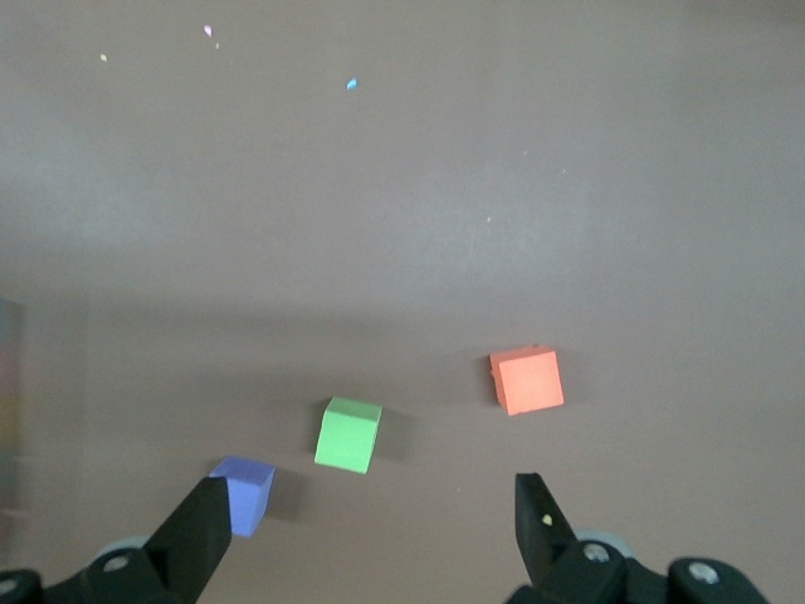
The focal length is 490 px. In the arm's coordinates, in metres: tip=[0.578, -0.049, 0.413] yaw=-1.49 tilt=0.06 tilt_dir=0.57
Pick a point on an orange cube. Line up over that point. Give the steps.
Orange cube: at (523, 371)
Where the gripper would land: (403, 333)
Error right in the picture ~ 0.129 m
Error up in the picture ~ -0.034 m
Picture right, in the arm's axes = (cos(yaw), sin(yaw)) = (cos(-1.49), sin(-1.49)) = (0.081, -0.997)
Picture up, in the arm's axes = (-sin(yaw), cos(yaw)) = (0.997, 0.081)
Move = error right * picture right + error up * picture up = 0.129 * (0.081, -0.997) + (-0.034) * (0.997, 0.081) = (-0.023, -0.131) m
New position = tip + move = (0.578, -0.049) + (-0.023, -0.131) = (0.555, -0.180) m
Length of the move = sqrt((-0.023)**2 + (-0.131)**2) = 0.133 m
Lined up before the move (within 0.02 m)? 0.133 >= 0.02, so no
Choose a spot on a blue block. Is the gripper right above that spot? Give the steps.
Blue block: at (247, 477)
Where the gripper would land: (403, 333)
Error right in the picture ~ -0.177 m
Error up in the picture ~ -0.157 m
Picture right, in the arm's axes = (cos(yaw), sin(yaw)) = (cos(-1.49), sin(-1.49)) = (0.081, -0.997)
Picture up, in the arm's axes = (-sin(yaw), cos(yaw)) = (0.997, 0.081)
Move = error right * picture right + error up * picture up = -0.177 * (0.081, -0.997) + (-0.157) * (0.997, 0.081) = (-0.171, 0.164) m
New position = tip + move = (0.578, -0.049) + (-0.171, 0.164) = (0.407, 0.115) m
Length of the move = sqrt((-0.171)**2 + 0.164**2) = 0.237 m
Lined up (within 0.02 m)? 0.237 >= 0.02, so no
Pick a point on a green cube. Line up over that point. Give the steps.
Green cube: at (345, 447)
Where the gripper would land: (403, 333)
Error right in the picture ~ -0.064 m
Error up in the picture ~ -0.116 m
Picture right, in the arm's axes = (cos(yaw), sin(yaw)) = (cos(-1.49), sin(-1.49)) = (0.081, -0.997)
Picture up, in the arm's axes = (-sin(yaw), cos(yaw)) = (0.997, 0.081)
Move = error right * picture right + error up * picture up = -0.064 * (0.081, -0.997) + (-0.116) * (0.997, 0.081) = (-0.121, 0.054) m
New position = tip + move = (0.578, -0.049) + (-0.121, 0.054) = (0.457, 0.005) m
Length of the move = sqrt((-0.121)**2 + 0.054**2) = 0.133 m
Lined up before the move (within 0.02 m)? 0.133 >= 0.02, so no
